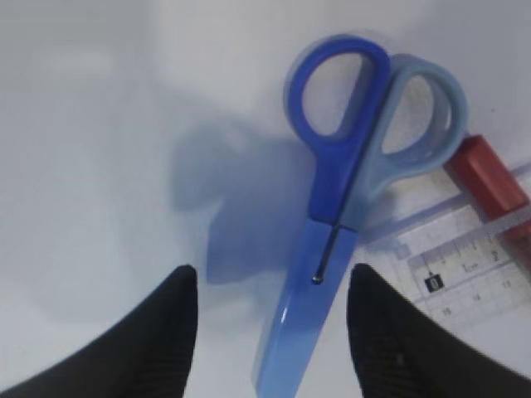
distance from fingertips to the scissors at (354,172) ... 4.3cm
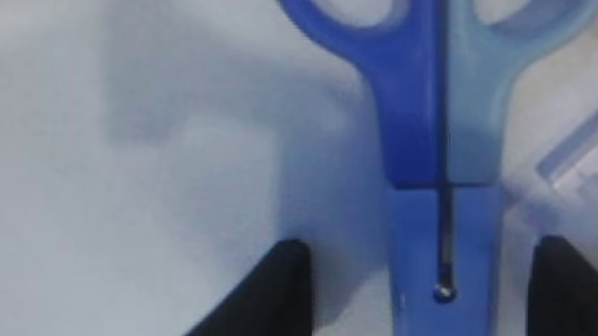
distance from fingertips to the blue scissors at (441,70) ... 3.9cm
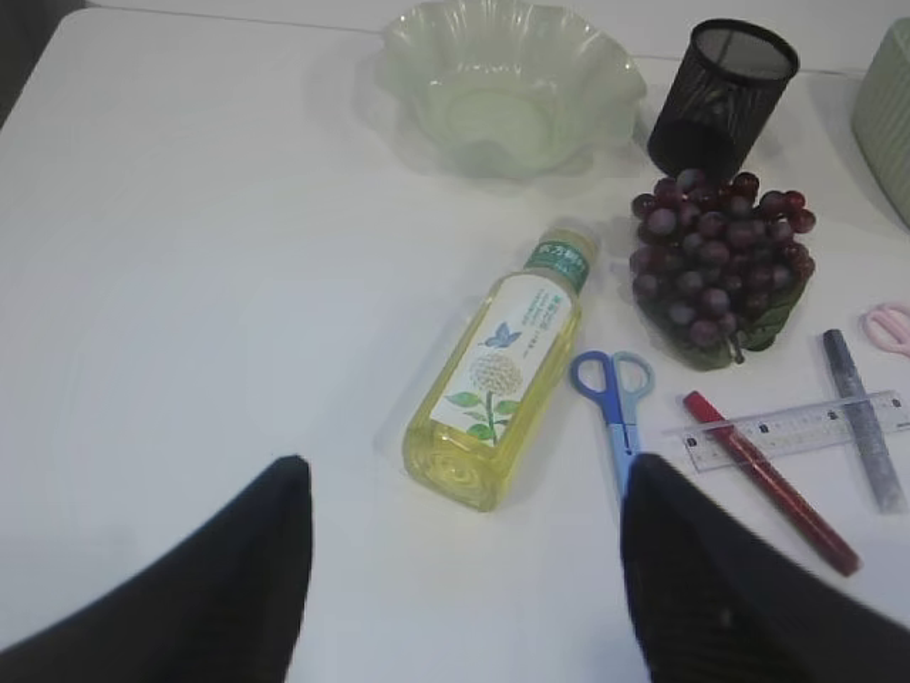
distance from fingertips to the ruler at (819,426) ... 39.4cm
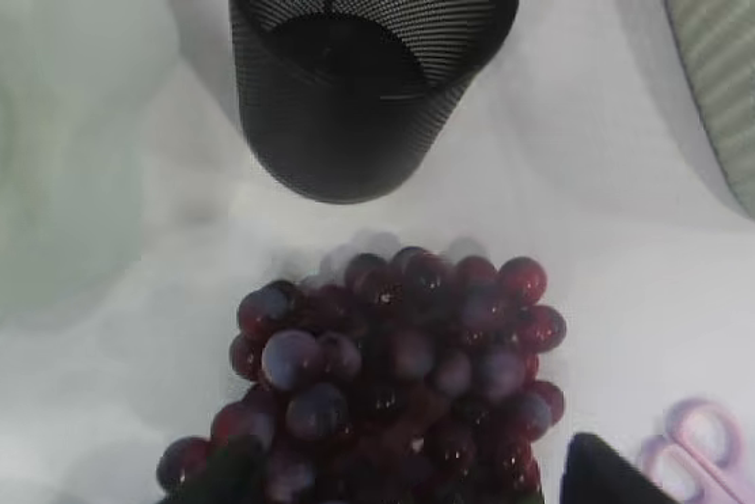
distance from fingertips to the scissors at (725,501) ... 21.7cm
